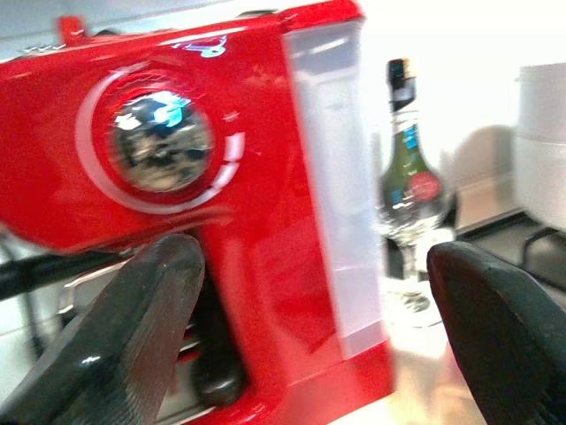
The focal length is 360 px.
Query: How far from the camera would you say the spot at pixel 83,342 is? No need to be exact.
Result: About 6 cm from the camera.
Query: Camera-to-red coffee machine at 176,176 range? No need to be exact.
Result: I'd estimate 17 cm.
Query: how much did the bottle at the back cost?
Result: Can't tell what the bottle cost from a photo.
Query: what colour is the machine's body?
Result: bright red
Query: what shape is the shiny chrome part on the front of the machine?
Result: It's round, like a dome.
